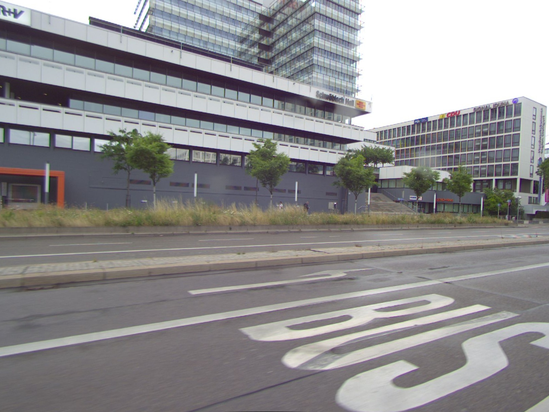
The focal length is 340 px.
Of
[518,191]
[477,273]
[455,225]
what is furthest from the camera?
[518,191]

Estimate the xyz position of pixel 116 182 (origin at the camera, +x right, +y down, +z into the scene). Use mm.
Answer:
(-17351, -2438, 36810)

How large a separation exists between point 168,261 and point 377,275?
4718 mm

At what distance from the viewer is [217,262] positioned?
25.9 ft

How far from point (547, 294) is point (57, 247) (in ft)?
42.6

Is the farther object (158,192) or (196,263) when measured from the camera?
(158,192)

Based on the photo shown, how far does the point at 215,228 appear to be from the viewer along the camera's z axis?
66.1 feet

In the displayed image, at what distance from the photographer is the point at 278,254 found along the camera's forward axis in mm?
9126

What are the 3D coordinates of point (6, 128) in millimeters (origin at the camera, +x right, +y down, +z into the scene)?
(-25387, -6997, 31533)

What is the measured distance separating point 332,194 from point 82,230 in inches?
1662

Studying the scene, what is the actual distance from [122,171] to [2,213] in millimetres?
22367

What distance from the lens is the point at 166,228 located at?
743 inches

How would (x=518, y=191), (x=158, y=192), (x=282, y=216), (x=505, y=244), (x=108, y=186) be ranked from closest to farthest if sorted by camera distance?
(x=505, y=244)
(x=282, y=216)
(x=108, y=186)
(x=158, y=192)
(x=518, y=191)

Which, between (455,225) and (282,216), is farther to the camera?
(455,225)

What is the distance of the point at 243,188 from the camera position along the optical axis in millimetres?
45260

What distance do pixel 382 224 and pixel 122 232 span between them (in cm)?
2061

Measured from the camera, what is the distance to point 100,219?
690 inches

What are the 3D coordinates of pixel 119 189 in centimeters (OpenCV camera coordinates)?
(-1715, -180, 3696)

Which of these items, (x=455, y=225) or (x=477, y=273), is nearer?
(x=477, y=273)

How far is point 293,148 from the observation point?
47801mm

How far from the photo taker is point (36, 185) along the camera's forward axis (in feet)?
109

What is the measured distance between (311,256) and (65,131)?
34.9 metres

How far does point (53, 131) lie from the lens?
33.6 metres
